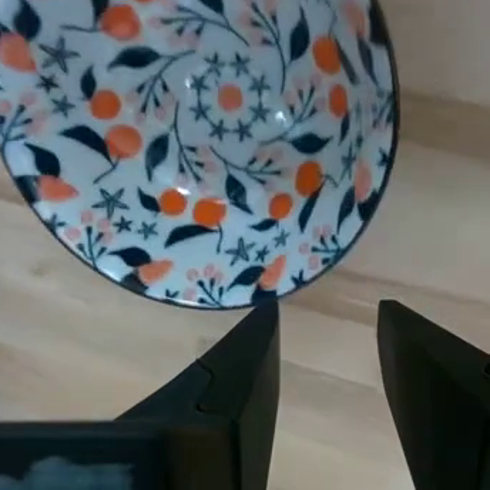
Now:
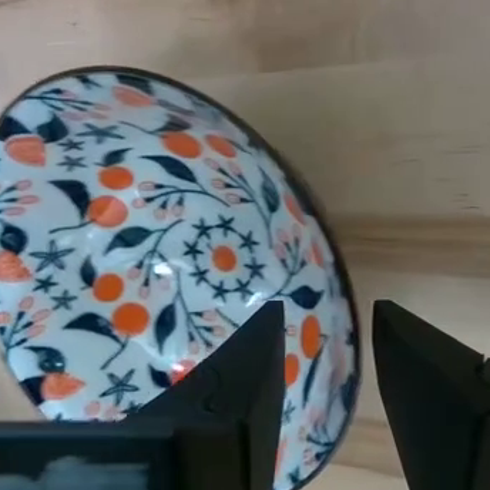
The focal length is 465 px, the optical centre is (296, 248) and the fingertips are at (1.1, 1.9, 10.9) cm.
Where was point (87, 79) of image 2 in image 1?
out of view
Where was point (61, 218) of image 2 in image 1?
[76, 15]
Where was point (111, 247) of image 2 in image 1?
[116, 63]
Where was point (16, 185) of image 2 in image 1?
out of view
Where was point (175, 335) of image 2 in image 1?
[166, 165]
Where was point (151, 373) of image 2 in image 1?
[140, 196]
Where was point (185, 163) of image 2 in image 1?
out of view
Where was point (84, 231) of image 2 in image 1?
[94, 37]
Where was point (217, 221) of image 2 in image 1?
[232, 59]
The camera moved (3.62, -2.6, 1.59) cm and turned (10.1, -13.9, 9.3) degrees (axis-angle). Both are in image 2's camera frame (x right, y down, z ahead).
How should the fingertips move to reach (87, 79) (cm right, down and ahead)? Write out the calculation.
In image 1: out of view, so can't triangulate
Depth ~ 10.4 cm
Right of the camera = (x - centre x) * depth / focal length = (87 - 296) * 10.4 / 465 = -4.7 cm
Down from the camera = (y - centre y) * depth / focal length = (79 - 248) * 10.4 / 465 = -3.8 cm
Offset = (right, down, depth) - fingertips = (-4.7, -3.8, 10.4) - (1.1, 1.9, 10.9) = (-5.8, -5.7, -0.5) cm
Between the fingers? no
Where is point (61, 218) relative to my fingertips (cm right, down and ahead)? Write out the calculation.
In image 1: (76, 15)
Lens distortion: small
Corrected for the turn = (76, 15) rotated by (-10.1, 13.9, -9.3) degrees = (187, 148)
Disparity in x = 187 - 61 = 126 px
Pixels from centre = 187 - 296 = -109 px
Depth = (focal length * move right - pixels from centre * move ahead) / disparity = (465 * 3.62 - (-109) * 1.59) / 126 = (1683.3 - (-173.31)) / 126 = 1856.61 / 126 = 14.7 cm
Right of the camera = (x - centre x) * depth / focal length = (61 - 296) * 14.7 / 465 = -7.4 cm
Down from the camera = (y - centre y) * depth / focal length = (218 - 248) * 14.7 / 465 = -0.9 cm
Offset = (right, down, depth) - fingertips = (-7.4, -0.9, 14.7) - (1.1, 1.9, 10.9) = (-8.5, -2.8, 3.8) cm
Between the fingers? no
